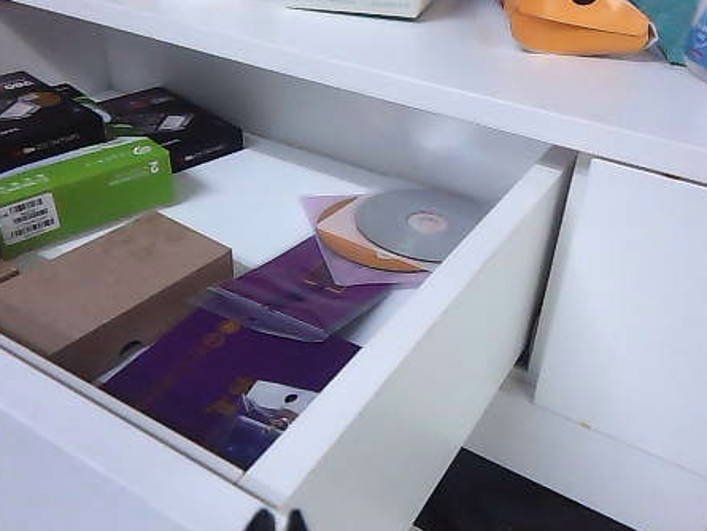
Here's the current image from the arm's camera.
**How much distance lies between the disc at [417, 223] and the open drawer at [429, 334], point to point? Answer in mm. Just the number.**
268

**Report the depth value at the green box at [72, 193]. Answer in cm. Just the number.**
52.8

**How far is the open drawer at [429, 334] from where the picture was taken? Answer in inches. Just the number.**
12.2

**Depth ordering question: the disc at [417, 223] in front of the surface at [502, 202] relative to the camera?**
no

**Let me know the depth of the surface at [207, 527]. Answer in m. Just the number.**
0.201

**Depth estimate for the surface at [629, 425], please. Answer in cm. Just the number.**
46.9

